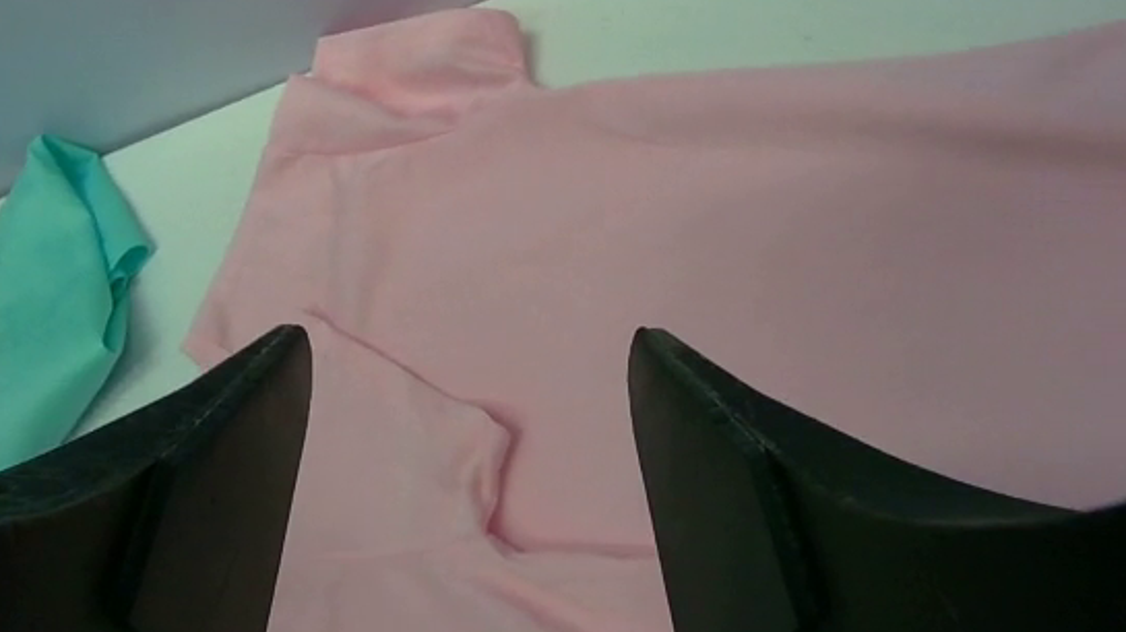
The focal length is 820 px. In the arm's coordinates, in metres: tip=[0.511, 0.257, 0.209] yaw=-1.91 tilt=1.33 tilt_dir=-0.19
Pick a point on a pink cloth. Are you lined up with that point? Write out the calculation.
Pink cloth: pixel (893, 242)
Where the gripper would land, going straight down: (741, 465)
Error right in the picture: about 0.067 m
Error up in the picture: about 0.077 m
Picture right, in the arm's axes = (cos(yaw), sin(yaw)) = (cos(-1.91), sin(-1.91)) = (-0.333, -0.943)
Picture up, in the arm's axes = (-sin(yaw), cos(yaw)) = (0.943, -0.333)
Move = error right * picture right + error up * picture up = 0.067 * (-0.333, -0.943) + 0.077 * (0.943, -0.333) = (0.050, -0.089) m
Goal = tip + move = (0.511, 0.257) + (0.050, -0.089) = (0.561, 0.168) m
Length of the move = sqrt(0.050^2 + (-0.089)^2) = 0.102 m
Lined up (within 0.02 m)? 0.102 >= 0.02, so no
